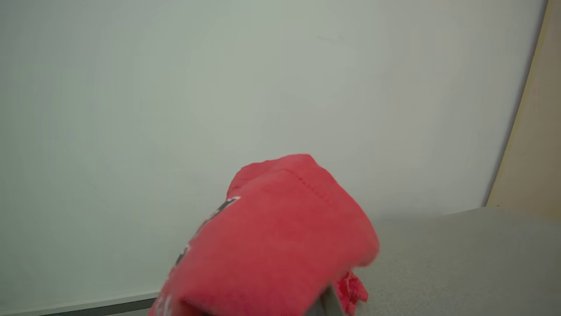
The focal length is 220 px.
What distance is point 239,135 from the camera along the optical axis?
59.4 centimetres

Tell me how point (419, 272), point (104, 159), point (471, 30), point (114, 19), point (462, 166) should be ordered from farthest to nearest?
point (462, 166) > point (471, 30) > point (104, 159) > point (114, 19) > point (419, 272)

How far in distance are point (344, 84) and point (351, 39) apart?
120mm

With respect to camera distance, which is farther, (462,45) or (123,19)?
(462,45)

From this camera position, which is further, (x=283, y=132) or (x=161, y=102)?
(x=283, y=132)

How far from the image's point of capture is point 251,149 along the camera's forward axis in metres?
0.613

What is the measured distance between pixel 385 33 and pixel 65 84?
0.830 meters

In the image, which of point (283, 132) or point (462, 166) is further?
point (462, 166)

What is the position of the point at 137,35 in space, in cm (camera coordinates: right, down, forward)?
(-32.2, -32.1, 47.2)

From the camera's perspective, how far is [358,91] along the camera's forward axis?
0.630 m

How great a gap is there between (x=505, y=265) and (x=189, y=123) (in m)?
0.744

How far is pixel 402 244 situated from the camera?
448 millimetres

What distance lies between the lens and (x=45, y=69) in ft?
1.465

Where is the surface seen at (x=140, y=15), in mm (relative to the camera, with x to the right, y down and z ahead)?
(-310, -362, 462)

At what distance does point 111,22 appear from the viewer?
45.2cm

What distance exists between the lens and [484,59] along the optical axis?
0.698 meters

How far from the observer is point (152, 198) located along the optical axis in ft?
1.926

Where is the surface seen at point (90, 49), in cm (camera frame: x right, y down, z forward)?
(-42.1, -28.5, 45.7)

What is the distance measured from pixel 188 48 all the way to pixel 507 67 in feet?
3.585

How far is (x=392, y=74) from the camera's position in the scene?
0.639 meters

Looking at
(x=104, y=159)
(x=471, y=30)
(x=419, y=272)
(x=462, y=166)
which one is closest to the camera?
(x=419, y=272)

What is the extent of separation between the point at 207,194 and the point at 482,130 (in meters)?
1.029

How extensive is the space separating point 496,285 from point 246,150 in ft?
1.938
